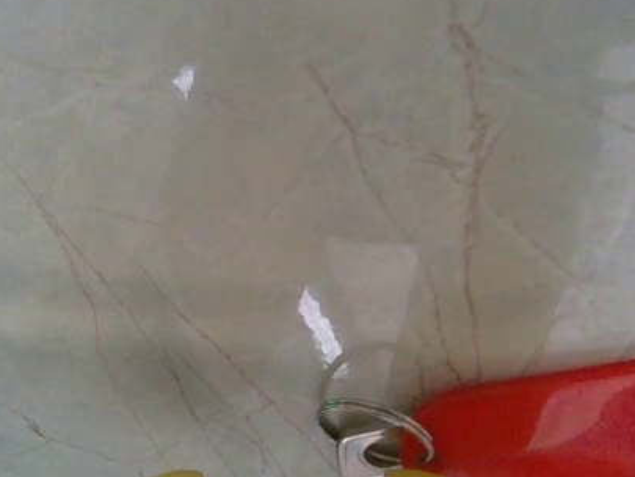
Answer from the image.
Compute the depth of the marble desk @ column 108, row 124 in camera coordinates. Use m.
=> Around 0.072 m.
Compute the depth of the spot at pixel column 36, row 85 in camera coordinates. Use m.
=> Around 0.070 m.
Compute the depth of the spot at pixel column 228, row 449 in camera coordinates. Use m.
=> Around 0.102 m.
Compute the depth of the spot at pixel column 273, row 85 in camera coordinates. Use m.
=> Around 0.067 m.
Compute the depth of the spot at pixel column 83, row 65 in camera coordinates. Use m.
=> Around 0.068 m.
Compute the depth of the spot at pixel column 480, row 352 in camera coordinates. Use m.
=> Around 0.084 m.
